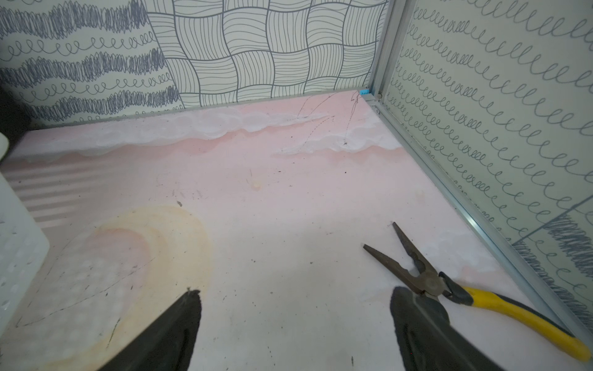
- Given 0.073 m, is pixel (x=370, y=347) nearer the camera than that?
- no
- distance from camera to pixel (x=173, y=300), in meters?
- 0.179 m
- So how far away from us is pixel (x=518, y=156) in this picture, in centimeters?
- 23.5 cm
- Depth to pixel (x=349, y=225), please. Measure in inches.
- 8.9 in
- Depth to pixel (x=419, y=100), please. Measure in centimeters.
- 35.5 cm
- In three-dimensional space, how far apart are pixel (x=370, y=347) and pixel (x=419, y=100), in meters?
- 0.353 m
